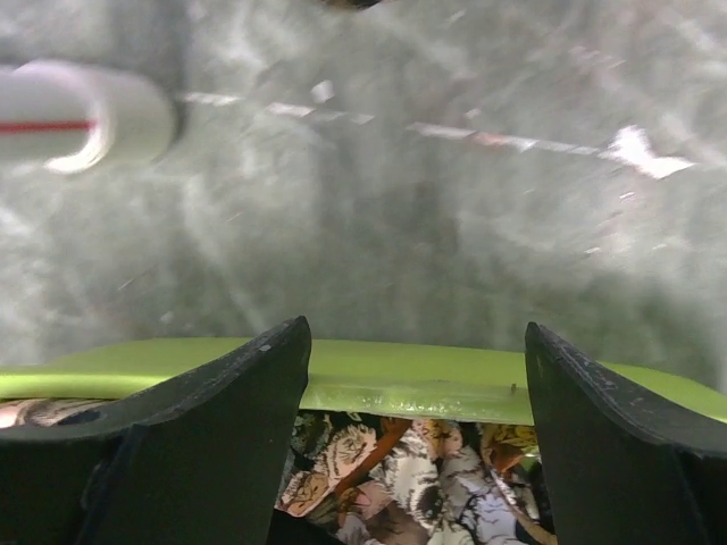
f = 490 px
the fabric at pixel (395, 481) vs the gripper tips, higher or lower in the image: lower
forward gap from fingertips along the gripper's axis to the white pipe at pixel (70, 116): 2 inches
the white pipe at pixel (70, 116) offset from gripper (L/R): left 4 inches
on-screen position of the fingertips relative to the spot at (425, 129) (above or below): below
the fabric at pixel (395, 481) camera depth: 8 inches
